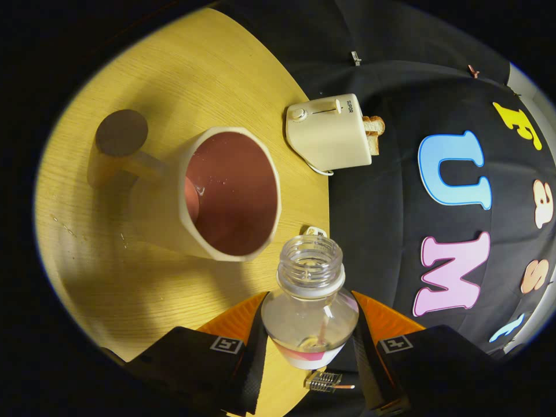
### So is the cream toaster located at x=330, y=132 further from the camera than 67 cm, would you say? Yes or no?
no

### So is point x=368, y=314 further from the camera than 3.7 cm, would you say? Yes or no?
yes

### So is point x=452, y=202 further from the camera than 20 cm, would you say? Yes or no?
yes

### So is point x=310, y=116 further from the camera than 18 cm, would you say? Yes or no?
yes

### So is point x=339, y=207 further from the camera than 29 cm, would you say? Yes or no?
yes

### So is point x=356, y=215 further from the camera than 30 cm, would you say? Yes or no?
yes

